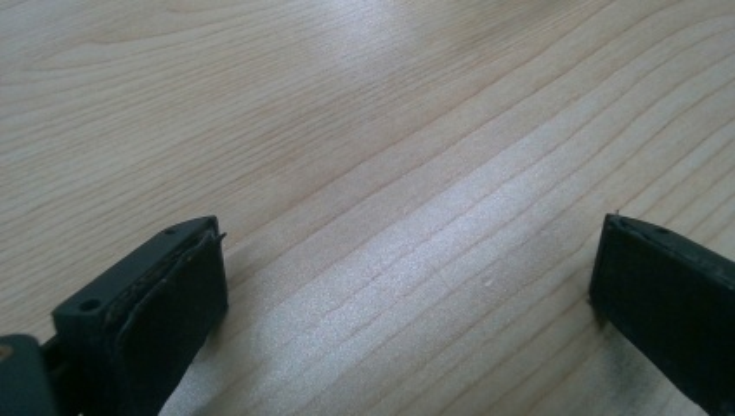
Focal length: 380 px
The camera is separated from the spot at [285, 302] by 98 mm.
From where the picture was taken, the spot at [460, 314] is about 96 mm away.
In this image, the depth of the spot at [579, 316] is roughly 95 mm.
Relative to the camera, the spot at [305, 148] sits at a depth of 118 mm.
